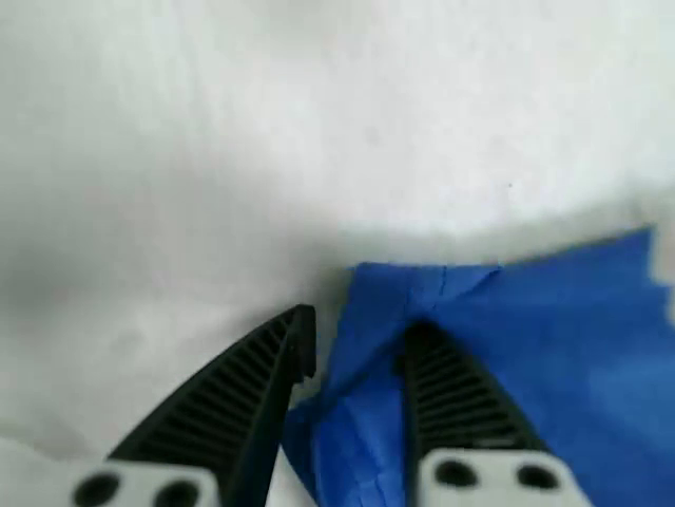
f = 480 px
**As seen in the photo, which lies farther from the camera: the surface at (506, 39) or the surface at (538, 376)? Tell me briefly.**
The surface at (538, 376) is deeper.

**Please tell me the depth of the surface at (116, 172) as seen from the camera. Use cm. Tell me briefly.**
I'd estimate 11.7 cm.

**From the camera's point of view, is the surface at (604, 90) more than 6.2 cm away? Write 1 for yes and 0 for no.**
1

